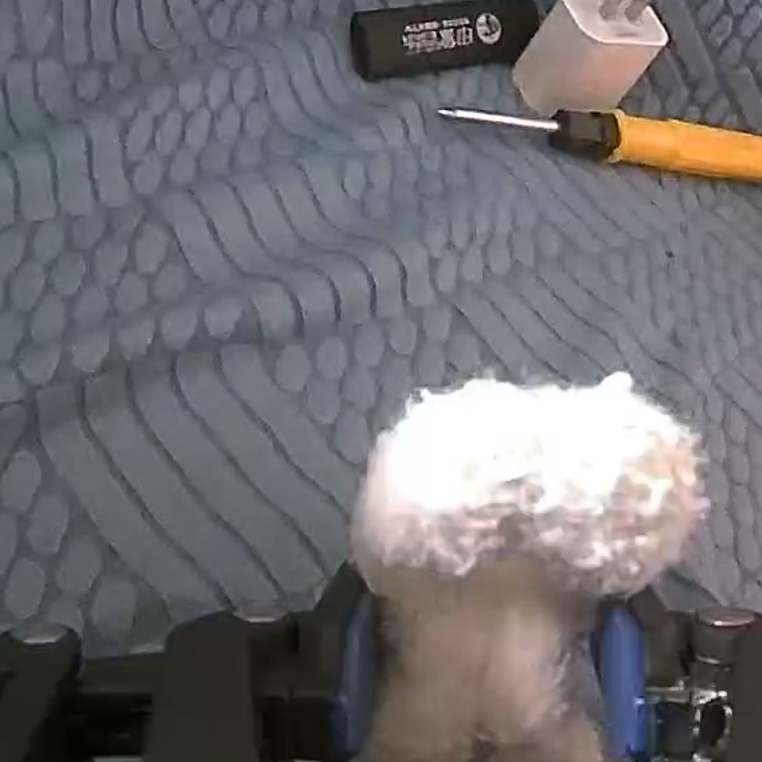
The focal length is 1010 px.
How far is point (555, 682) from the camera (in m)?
0.122
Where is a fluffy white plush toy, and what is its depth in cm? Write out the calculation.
Pixel: (526, 493)
Opposite edges: (363, 582), (653, 582)
Apparent span = 653 − 363 = 290 px
True span ≈ 3.5 cm
Depth = focal length × true span ÷ apparent span = 1010 × 3.5 ÷ 290 = 12.2 cm
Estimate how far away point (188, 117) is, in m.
0.279
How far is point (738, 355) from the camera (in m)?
0.337
